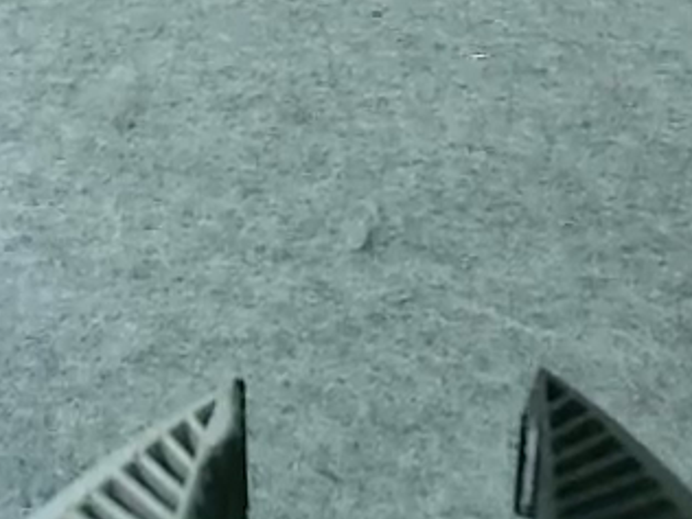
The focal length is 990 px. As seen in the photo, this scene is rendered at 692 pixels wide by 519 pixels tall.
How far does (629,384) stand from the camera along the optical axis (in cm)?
28.4

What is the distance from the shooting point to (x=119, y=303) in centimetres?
31.1

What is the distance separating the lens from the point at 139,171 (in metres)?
0.352

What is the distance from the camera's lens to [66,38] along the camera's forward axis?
1.335 ft

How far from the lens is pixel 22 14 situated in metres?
0.418

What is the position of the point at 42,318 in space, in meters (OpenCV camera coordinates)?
(-0.094, 0.018, 0.307)

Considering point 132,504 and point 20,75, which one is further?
point 20,75

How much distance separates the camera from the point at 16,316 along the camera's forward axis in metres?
0.307

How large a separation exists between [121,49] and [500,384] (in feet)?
0.706

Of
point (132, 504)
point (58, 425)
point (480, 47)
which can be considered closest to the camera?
point (132, 504)

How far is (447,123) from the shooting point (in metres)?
0.361

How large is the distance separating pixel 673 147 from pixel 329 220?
0.126 meters

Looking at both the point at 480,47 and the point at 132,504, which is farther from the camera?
the point at 480,47

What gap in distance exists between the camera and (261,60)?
1.283 ft

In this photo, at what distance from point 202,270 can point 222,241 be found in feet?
0.043

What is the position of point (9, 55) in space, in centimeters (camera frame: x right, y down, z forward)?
(-13.5, -8.2, 39.8)

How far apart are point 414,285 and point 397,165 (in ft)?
0.183

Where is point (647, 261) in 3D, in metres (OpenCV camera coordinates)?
(0.096, 0.001, 0.315)

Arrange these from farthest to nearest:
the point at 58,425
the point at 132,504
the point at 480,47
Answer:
the point at 480,47 → the point at 58,425 → the point at 132,504

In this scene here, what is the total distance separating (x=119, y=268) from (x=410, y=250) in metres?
0.095

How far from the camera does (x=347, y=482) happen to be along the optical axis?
0.871 ft

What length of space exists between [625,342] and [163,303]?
14.2 cm
